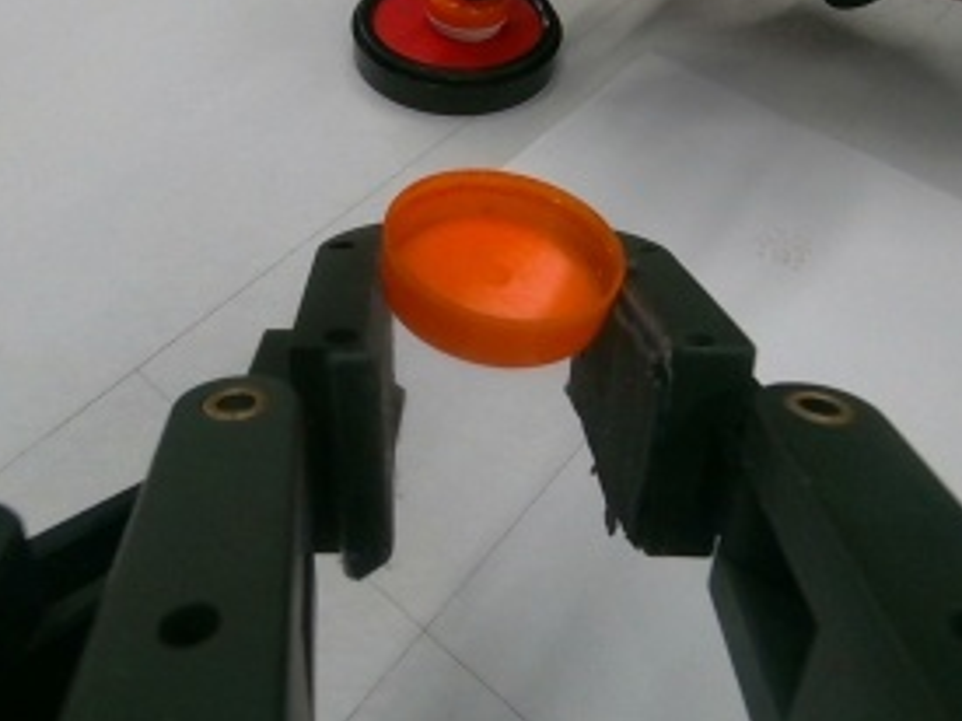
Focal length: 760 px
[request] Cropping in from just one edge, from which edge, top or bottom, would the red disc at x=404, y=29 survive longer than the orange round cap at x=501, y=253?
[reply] bottom
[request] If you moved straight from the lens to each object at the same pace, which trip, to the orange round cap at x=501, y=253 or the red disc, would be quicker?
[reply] the orange round cap
